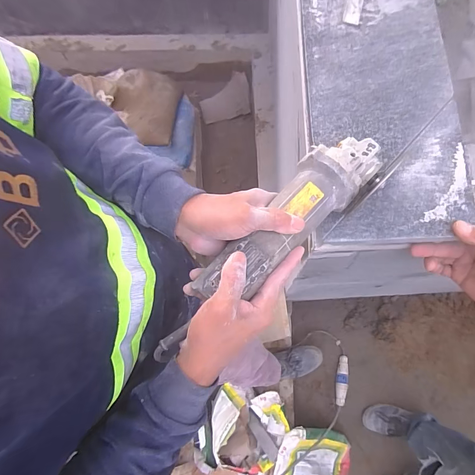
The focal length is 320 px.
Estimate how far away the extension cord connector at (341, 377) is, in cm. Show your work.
Opposite edges: (342, 354), (340, 407)
Actual size ≈ 22.7 cm
Apparent size = √((342 - 340)² + (407 - 354)²) = 53 px
Depth = focal length · actual size / apparent size = 320 · 22.7 / 53 = 137.1 cm
